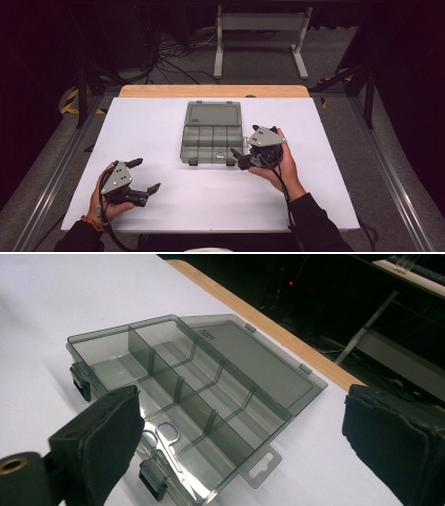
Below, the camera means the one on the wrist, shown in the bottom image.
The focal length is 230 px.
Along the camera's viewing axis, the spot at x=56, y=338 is 265 millimeters out.
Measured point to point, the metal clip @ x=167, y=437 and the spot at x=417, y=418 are 190 millimeters apart.
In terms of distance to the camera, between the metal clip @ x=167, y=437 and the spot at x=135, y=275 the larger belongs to the spot at x=135, y=275.
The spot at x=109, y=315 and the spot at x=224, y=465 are 262 millimeters apart.
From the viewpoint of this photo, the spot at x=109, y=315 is 324 millimeters away.
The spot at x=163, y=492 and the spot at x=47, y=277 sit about 373 millimeters from each other.
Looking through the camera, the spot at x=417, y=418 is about 64 millimeters away.
